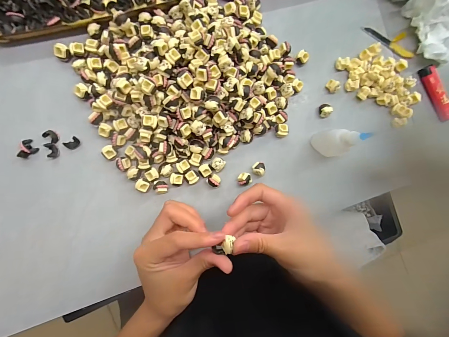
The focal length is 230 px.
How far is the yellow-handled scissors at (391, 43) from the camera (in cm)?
31.6
